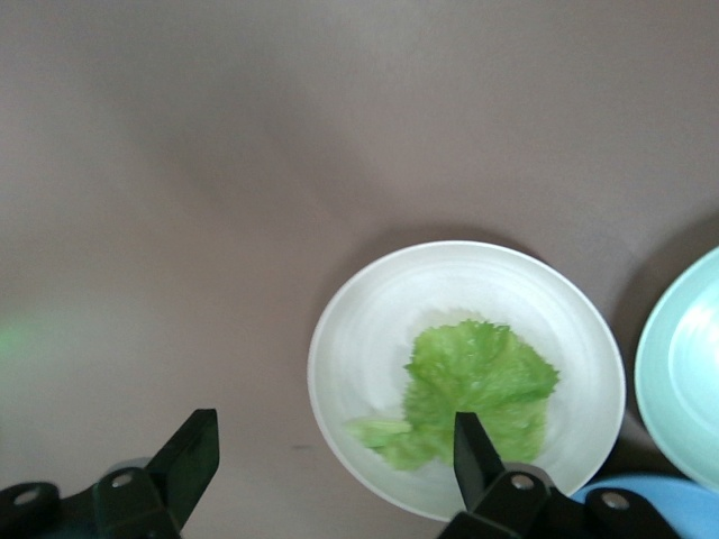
Where does the lettuce sit, left or right, with respect to the gripper?
Answer: right
From the fingertips, how far forward (along the gripper axis) is the lettuce? Round it.
Answer: 6 in
